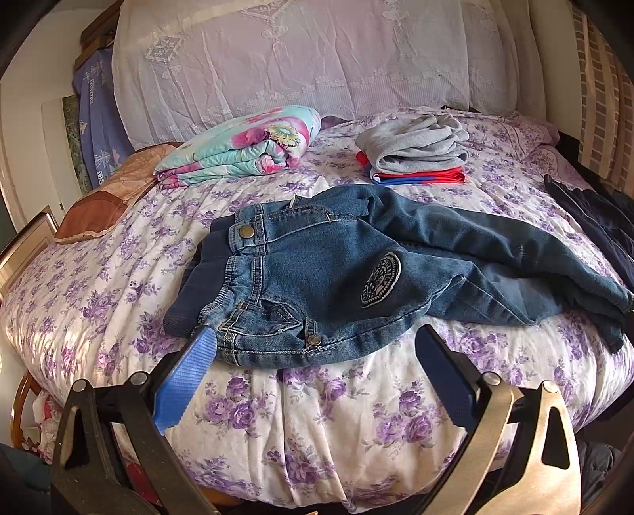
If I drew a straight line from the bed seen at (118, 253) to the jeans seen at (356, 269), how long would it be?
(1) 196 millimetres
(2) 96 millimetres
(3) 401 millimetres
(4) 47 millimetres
3
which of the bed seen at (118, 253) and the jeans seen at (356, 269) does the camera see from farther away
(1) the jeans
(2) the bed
2
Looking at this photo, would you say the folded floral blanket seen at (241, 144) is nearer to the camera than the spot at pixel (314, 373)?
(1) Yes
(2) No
2
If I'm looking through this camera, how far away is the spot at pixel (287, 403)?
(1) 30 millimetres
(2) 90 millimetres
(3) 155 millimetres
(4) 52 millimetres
3
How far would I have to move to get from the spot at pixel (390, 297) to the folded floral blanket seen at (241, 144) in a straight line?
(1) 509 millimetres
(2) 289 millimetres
1
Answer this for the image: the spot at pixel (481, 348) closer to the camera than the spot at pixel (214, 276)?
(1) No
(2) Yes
2
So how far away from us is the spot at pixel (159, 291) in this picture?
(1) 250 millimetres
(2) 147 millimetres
1
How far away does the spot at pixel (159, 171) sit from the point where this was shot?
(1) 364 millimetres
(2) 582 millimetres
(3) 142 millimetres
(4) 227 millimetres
2
